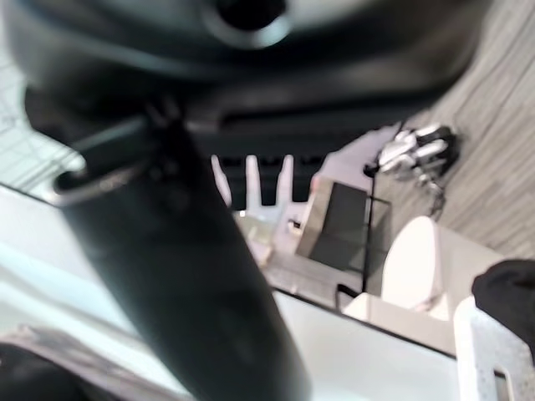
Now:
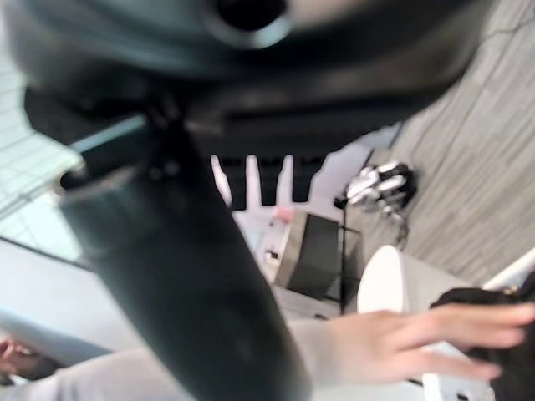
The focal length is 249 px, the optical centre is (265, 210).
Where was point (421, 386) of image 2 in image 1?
[455, 359]
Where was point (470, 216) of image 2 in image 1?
[518, 186]
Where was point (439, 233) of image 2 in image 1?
[480, 204]
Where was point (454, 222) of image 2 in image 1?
[498, 193]
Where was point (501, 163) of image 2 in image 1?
out of view
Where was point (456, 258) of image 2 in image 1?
[496, 231]
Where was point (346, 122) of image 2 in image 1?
on the gripper
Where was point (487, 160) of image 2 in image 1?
out of view
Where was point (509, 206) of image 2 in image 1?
out of view
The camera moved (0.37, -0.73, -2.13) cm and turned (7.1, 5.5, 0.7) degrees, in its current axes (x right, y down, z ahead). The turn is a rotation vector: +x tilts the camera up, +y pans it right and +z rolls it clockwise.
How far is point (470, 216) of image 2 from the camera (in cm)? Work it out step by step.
In image 1: (518, 186)
Lens distortion: small
Without the rotation = (518, 186) rotated by (-7.1, -5.5, -0.7) degrees = (473, 215)
Disparity in x = 473 − 470 = 3 px, too small to triangulate
Depth ≈ 105.9 cm
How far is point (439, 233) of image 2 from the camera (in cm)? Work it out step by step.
In image 1: (480, 204)
Lens distortion: small
Without the rotation = (480, 204) rotated by (-7.1, -5.5, -0.7) degrees = (442, 232)
Disparity in x = 442 − 439 = 3 px, too small to triangulate
Depth ≈ 119.4 cm
